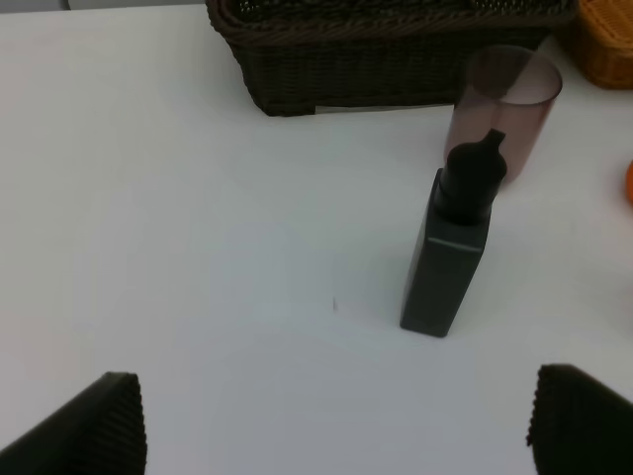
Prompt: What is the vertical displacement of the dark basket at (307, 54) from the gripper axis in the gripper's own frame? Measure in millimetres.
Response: Up 25mm

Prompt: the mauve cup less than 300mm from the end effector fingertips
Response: No

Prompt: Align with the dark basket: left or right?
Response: Left

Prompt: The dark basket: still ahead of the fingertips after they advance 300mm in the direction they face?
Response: Yes

